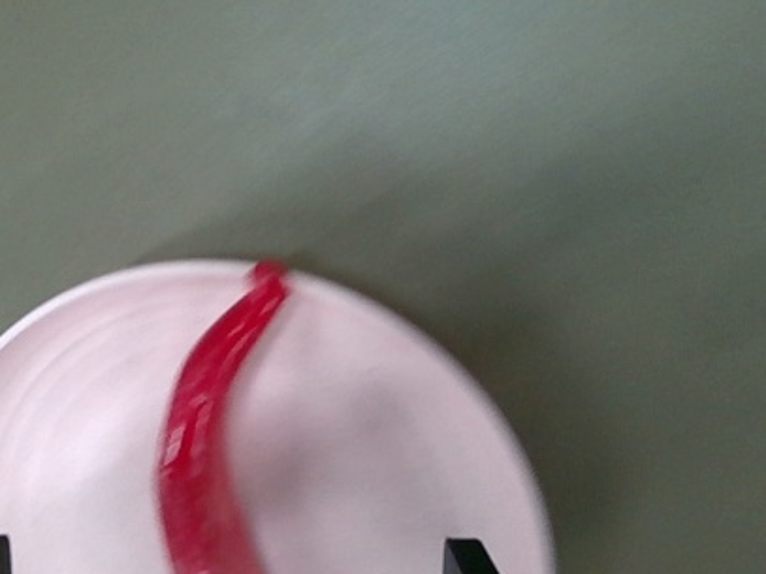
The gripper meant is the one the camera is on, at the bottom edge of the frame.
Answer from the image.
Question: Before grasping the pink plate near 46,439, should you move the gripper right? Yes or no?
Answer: no

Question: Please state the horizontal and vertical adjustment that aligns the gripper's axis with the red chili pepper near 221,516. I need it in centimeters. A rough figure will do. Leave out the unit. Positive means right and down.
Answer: (-1, 2)

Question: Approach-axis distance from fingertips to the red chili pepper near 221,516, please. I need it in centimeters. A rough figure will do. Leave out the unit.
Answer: 7

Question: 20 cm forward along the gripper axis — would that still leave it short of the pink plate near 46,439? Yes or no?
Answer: no

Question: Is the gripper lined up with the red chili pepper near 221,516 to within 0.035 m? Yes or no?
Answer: yes

